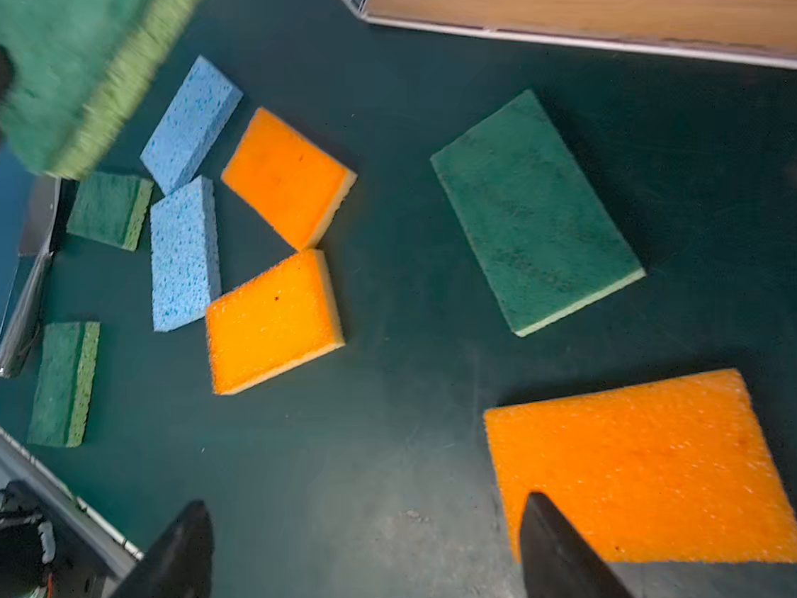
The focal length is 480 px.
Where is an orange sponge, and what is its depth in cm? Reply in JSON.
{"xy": [652, 463], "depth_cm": 21.6}
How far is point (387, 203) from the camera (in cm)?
34.5
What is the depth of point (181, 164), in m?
0.47
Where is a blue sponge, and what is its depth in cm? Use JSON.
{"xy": [203, 105], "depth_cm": 47.0}
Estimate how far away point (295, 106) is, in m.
0.42
